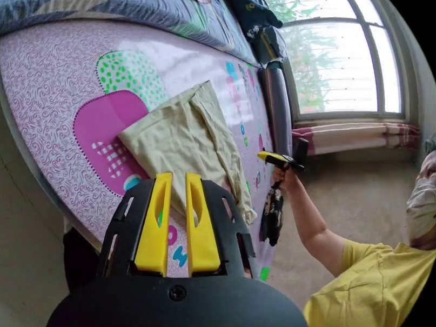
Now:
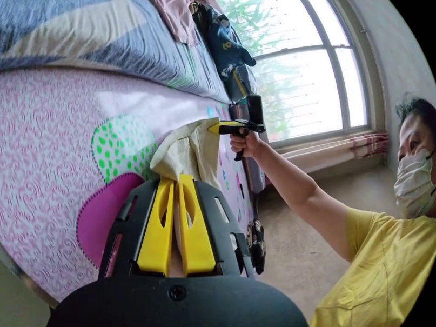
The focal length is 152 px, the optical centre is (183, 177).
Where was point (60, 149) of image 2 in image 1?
[71, 67]
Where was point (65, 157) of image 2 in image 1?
[74, 72]
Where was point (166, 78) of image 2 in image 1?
[170, 25]
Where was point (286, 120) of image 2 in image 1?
[321, 93]
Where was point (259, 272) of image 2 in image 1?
[272, 243]
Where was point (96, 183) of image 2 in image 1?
[96, 92]
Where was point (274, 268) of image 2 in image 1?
[288, 244]
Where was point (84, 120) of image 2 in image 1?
[91, 51]
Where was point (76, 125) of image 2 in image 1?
[85, 54]
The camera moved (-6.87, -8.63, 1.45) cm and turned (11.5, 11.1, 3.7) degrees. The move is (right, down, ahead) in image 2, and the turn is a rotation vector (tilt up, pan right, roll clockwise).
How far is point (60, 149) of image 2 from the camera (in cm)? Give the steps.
Match in image 1: (71, 67)
Lens distortion: too large to triangulate
Estimated depth ≈ 12.3 cm
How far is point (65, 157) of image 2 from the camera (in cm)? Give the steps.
Match in image 1: (74, 72)
Lens distortion: too large to triangulate
Estimated depth ≈ 12.7 cm
